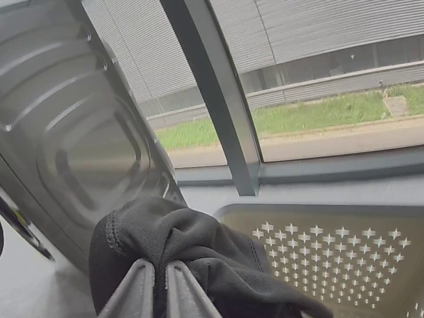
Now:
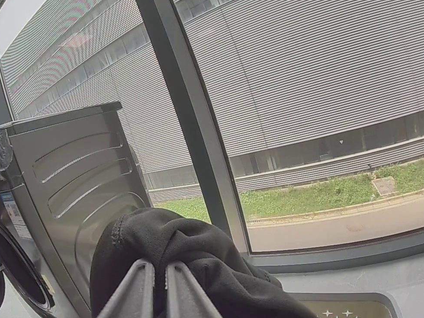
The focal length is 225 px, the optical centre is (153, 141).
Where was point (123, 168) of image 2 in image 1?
[96, 64]
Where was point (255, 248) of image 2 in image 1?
[267, 158]
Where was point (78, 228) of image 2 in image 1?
[38, 139]
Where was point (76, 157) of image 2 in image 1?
[27, 53]
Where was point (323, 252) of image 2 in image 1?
[345, 160]
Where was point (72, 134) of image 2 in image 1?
[18, 27]
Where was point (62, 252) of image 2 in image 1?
[19, 172]
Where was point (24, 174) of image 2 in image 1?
out of view
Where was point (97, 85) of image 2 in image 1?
out of view
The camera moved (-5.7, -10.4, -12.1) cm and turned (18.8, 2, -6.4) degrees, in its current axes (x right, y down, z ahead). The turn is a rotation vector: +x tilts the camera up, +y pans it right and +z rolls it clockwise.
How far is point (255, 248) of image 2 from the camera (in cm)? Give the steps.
In image 1: (267, 158)
Lens distortion: too large to triangulate
Estimated depth ≈ 88.5 cm
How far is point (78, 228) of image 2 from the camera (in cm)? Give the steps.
In image 1: (38, 139)
Lens distortion: too large to triangulate
Estimated depth ≈ 48.6 cm
